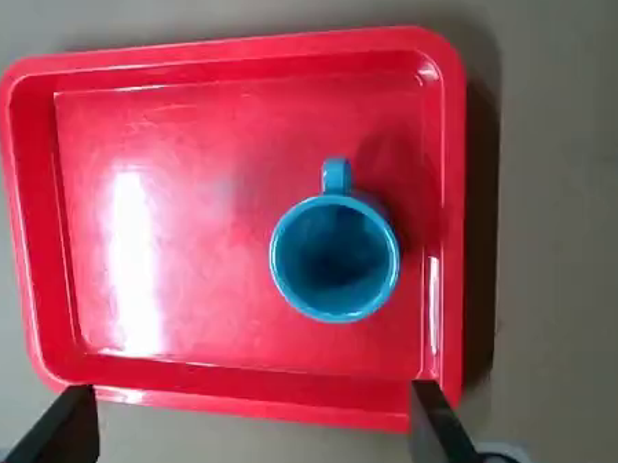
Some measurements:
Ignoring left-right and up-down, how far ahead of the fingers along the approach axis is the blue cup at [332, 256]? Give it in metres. 0.217 metres.
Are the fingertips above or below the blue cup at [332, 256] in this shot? Below.
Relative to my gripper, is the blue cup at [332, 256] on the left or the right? Right.
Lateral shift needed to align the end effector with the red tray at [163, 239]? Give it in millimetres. Left 88 millimetres.
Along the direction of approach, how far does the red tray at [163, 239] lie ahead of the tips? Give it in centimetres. 25.6 centimetres.
